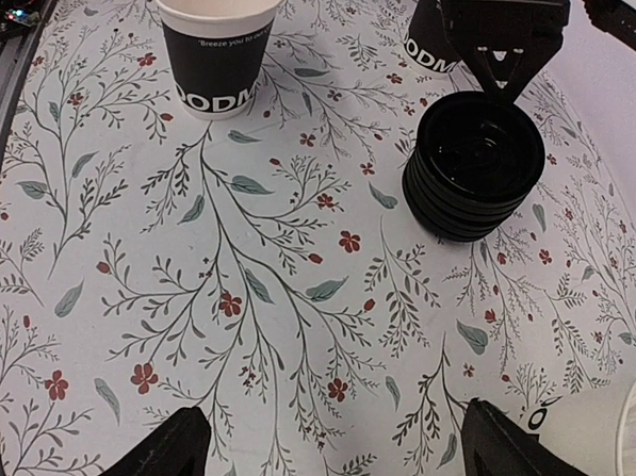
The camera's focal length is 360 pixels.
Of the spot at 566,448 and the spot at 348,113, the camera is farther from the spot at 348,113.
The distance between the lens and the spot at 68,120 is 25.0 cm.
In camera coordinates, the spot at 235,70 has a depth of 22.8 cm.
